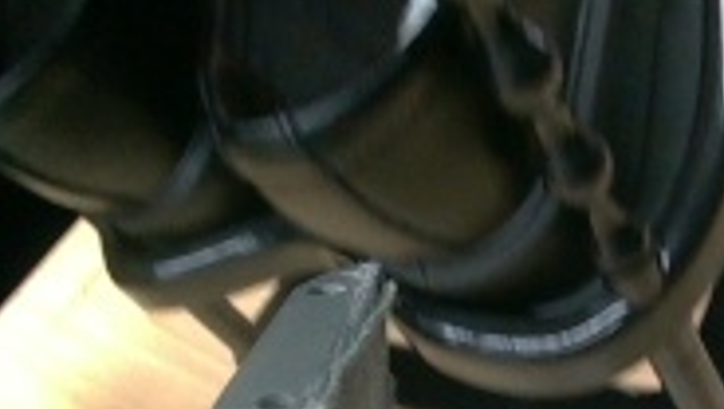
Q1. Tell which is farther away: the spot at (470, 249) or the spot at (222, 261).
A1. The spot at (222, 261).

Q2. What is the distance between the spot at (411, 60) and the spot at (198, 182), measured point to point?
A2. 15.0 centimeters.

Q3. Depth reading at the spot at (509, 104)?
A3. 17.0 centimeters.

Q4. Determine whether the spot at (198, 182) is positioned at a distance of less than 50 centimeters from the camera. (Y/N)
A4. Y.

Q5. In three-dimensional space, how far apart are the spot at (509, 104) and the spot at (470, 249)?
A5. 5.0 centimeters.

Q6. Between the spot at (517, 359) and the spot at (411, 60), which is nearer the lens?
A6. The spot at (411, 60).

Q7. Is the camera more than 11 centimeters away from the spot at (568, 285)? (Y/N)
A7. Y.

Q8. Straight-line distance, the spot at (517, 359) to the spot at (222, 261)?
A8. 13.5 centimeters.

